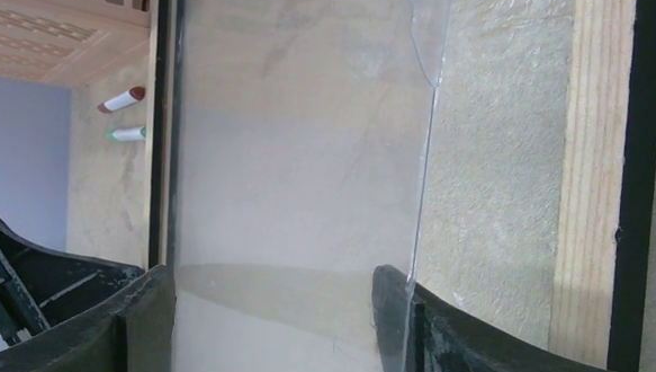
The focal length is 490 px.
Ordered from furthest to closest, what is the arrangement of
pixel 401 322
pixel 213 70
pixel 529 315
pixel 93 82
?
pixel 93 82 → pixel 213 70 → pixel 529 315 → pixel 401 322

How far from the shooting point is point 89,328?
88 mm

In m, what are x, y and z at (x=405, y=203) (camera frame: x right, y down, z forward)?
(0.030, 0.007, 0.200)

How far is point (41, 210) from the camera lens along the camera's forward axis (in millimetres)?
698

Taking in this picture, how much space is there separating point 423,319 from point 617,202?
0.061m

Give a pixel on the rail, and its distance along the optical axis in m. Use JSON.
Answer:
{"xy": [594, 151], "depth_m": 0.130}

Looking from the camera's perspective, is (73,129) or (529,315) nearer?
(529,315)

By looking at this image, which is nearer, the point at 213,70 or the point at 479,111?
the point at 479,111

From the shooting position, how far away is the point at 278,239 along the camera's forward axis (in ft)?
0.874

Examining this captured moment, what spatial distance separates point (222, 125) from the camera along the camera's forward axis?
32.3cm

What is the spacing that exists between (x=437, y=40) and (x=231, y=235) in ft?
0.575

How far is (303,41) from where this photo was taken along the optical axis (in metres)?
0.260

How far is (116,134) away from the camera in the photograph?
474 millimetres

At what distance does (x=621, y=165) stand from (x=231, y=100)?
0.238 meters

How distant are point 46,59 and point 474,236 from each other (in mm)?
477

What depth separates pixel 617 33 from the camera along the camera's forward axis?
0.427 ft

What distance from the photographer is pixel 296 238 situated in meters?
0.254

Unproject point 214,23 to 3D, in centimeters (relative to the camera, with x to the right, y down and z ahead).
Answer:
(-7.9, -11.2, 34.1)
